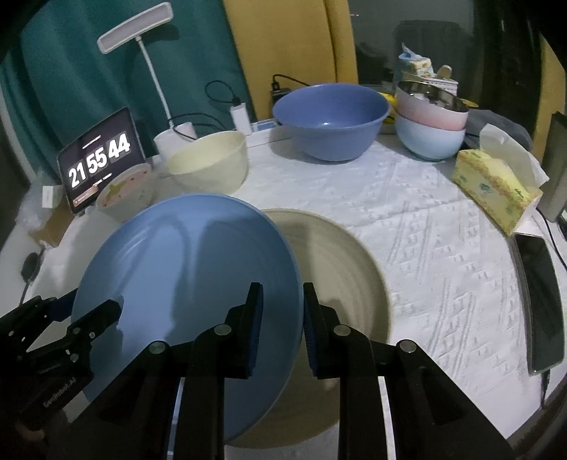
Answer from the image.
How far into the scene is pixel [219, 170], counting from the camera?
It's 24.3 cm away.
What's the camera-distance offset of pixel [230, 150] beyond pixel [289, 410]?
Pixel [230, 150] is 20.3 cm farther back.
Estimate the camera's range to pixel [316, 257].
That's 18.3 cm.
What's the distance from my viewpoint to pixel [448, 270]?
Close to 15.4 cm.
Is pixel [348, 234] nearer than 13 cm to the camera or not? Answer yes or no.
No
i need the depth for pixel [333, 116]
It's about 32.4 cm away.
